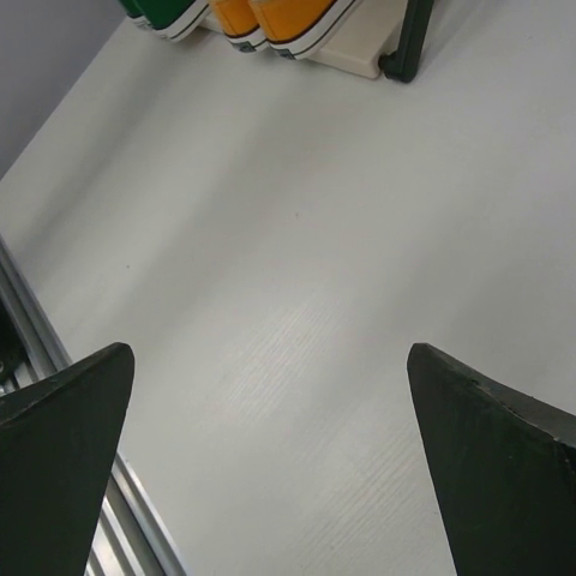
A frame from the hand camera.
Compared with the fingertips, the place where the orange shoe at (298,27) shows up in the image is higher.
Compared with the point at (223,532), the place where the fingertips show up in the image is higher.
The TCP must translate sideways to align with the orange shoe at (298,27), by 0.023 meters to the right.
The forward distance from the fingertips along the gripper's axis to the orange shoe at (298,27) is 0.420 meters.
